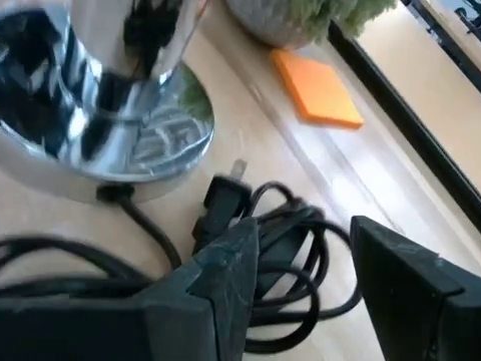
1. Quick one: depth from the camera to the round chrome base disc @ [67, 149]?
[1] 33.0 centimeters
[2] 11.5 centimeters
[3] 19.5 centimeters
2
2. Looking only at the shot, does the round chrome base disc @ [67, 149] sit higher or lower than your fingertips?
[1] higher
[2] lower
1
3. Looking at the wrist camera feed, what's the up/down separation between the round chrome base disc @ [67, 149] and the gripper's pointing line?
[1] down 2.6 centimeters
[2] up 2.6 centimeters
2
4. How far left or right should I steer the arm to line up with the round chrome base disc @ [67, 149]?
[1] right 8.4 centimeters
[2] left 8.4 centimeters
2
